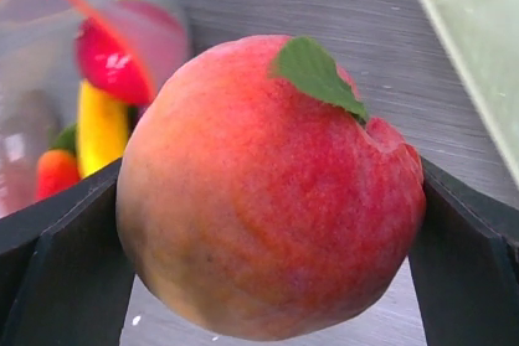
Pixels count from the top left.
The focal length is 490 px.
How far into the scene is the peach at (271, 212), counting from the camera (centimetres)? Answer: Approximately 9.3 cm
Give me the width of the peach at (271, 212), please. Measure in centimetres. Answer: Approximately 6.6 cm
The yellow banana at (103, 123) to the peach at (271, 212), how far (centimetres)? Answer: Approximately 28.7 cm
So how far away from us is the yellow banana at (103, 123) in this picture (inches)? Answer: Approximately 13.8 in
